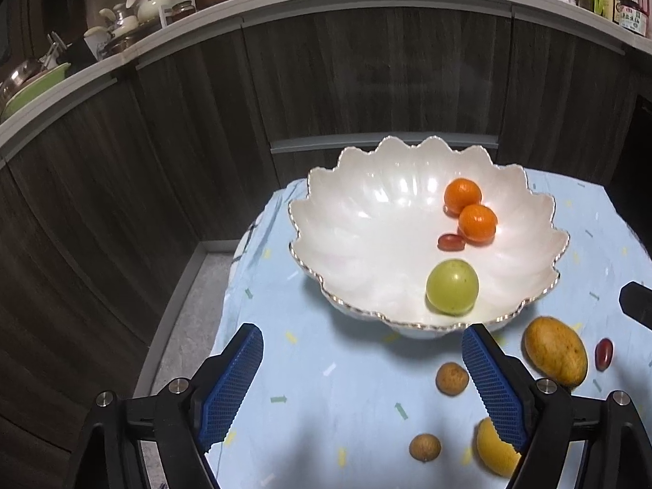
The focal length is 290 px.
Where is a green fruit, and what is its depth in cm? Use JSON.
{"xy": [454, 281], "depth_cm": 23.4}
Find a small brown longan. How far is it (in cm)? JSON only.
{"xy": [451, 377], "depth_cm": 20.4}
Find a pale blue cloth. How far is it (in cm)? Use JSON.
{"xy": [314, 466], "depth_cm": 17.3}
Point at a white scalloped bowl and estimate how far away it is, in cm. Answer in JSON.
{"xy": [369, 223], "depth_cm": 35.0}
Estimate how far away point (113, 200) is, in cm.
53.1
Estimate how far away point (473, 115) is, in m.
0.598
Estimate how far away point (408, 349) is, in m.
0.242
